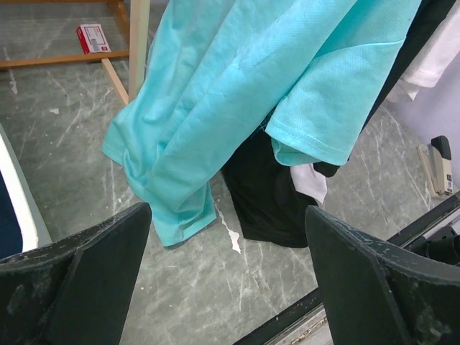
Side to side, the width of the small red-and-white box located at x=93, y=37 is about 4.5 cm.
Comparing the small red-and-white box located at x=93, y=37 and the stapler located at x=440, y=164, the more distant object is the stapler.
